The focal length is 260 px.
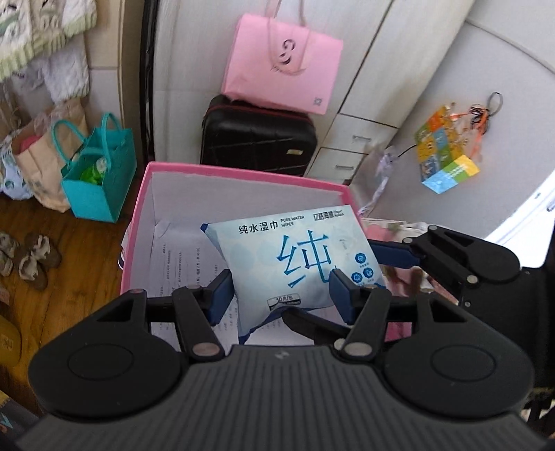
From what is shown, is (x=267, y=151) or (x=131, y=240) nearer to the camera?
(x=131, y=240)

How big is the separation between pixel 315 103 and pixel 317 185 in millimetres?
561

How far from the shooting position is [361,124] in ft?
3.385

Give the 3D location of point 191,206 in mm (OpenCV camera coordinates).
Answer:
(-91, -8, 258)

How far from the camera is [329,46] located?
0.647m

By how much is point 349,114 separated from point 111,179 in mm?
915

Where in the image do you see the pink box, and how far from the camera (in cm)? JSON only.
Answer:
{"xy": [139, 215], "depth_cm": 18.2}

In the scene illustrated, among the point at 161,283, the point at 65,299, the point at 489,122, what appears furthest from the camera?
the point at 65,299

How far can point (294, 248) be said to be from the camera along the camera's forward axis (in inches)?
6.53

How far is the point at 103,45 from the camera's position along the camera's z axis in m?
0.616

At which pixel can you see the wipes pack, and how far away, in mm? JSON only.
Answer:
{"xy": [295, 264], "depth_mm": 162}

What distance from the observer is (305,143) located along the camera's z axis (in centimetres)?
77.6

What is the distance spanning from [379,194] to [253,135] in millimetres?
710

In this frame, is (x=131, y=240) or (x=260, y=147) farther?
(x=260, y=147)

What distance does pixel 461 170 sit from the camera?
2.223 feet

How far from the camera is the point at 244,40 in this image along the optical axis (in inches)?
23.53

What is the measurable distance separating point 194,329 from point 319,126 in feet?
3.398

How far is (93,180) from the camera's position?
2.239ft

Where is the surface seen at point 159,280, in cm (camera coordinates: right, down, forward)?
(-12.9, 7.2, 25.0)
